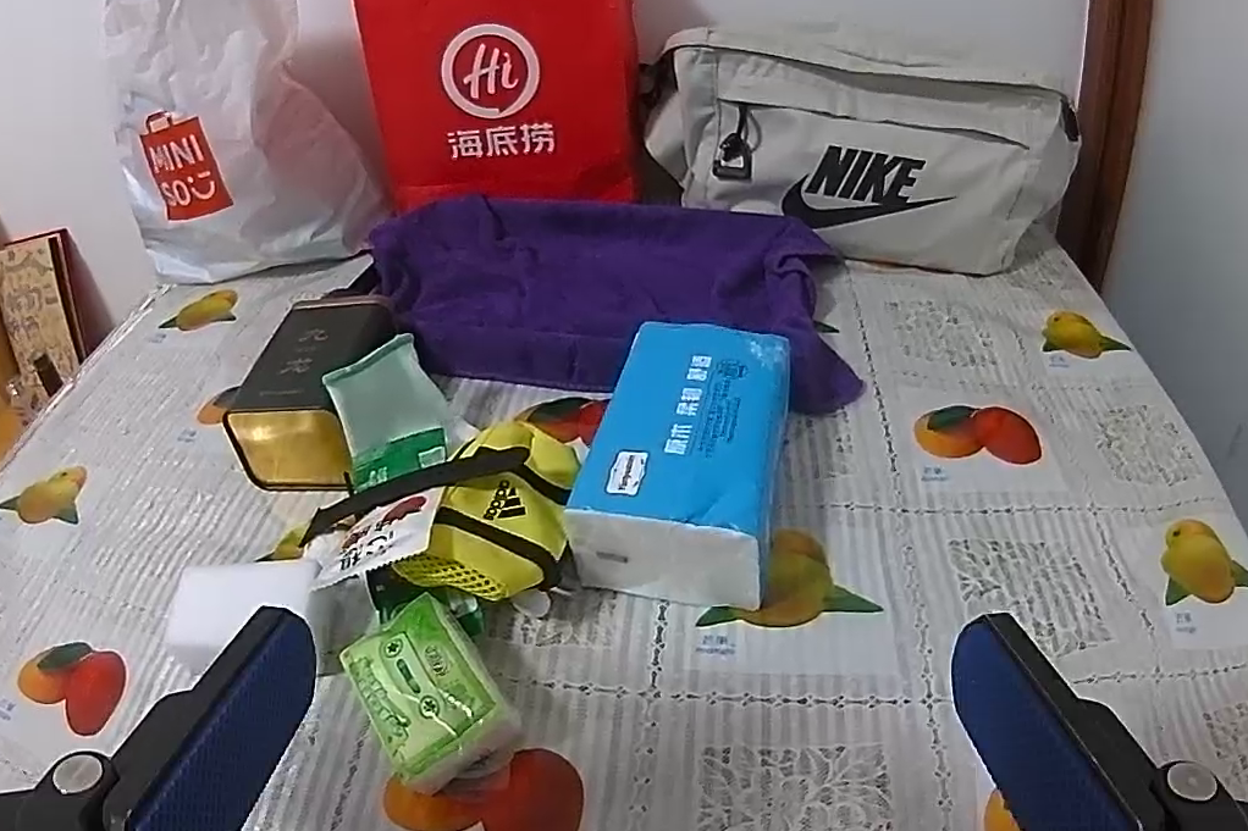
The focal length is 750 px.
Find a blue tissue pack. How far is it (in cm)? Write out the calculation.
Pixel: (691, 455)
Opposite edges: (588, 449), (775, 474)
Span in pixels = sqrt((775 - 588)^2 + (474 - 449)^2) = 189 px
Real span ≈ 8.9 cm
Distance = focal length * real span / span in pixels = 750 * 8.9 / 189 = 35.3 cm
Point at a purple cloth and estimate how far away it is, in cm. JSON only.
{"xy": [596, 291], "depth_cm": 57.7}
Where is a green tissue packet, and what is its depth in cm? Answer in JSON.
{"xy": [431, 693], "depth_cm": 27.8}
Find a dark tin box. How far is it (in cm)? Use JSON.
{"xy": [309, 388], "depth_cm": 39.8}
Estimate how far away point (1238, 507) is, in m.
0.498
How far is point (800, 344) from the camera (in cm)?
45.7
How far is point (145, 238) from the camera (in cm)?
63.1
